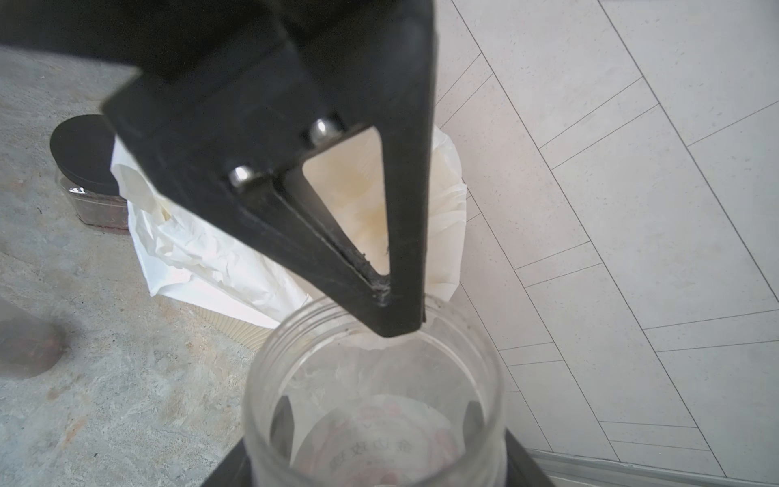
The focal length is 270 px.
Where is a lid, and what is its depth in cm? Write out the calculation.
Pixel: (82, 137)
Edge pixels: (79, 115), (86, 189)
Size in the image = √((86 - 79)² + (189 - 115)²) = 74 px
True size ≈ 8.1 cm
Distance = focal length · true size / size in the image = 270 · 8.1 / 74 = 29.6 cm
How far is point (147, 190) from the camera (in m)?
0.136
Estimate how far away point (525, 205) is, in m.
0.476
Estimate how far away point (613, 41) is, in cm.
34.0
